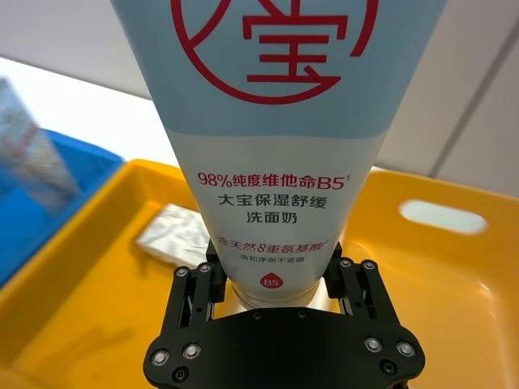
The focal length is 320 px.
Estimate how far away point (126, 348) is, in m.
0.307
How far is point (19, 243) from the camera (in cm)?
37.8
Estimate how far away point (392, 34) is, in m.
0.063
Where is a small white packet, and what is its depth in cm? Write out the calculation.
Pixel: (174, 230)
Opposite edges: (167, 262), (184, 209)
Size in the image = √((184 - 167)² + (262 - 209)²) = 56 px
Real size ≈ 6.4 cm
Distance from the camera = focal length × real size / size in the image = 320 × 6.4 / 56 = 36.6 cm
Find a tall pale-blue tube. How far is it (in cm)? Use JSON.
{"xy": [272, 163], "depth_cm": 8.9}
